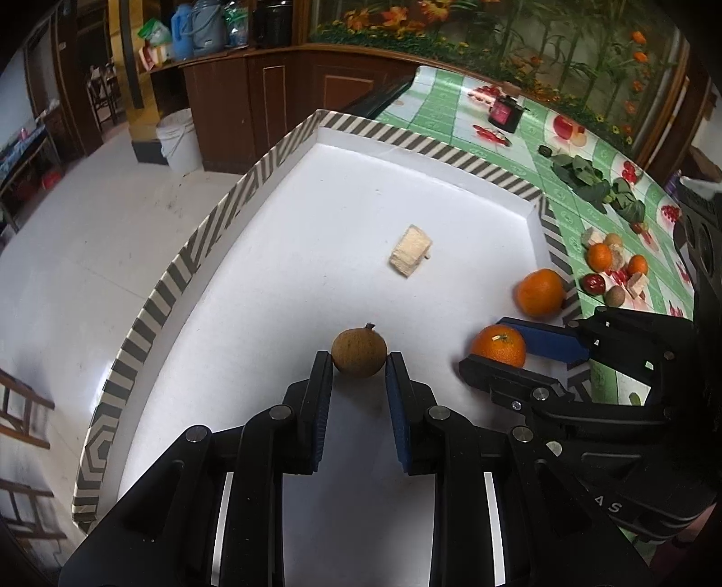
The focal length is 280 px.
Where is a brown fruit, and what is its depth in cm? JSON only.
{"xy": [359, 351], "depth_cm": 11.3}
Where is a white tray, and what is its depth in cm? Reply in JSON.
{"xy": [282, 280], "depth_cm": 15.4}
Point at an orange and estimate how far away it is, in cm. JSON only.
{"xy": [500, 343], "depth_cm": 12.3}
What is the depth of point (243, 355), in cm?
12.7
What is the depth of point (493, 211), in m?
0.225
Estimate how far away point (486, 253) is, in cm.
19.3
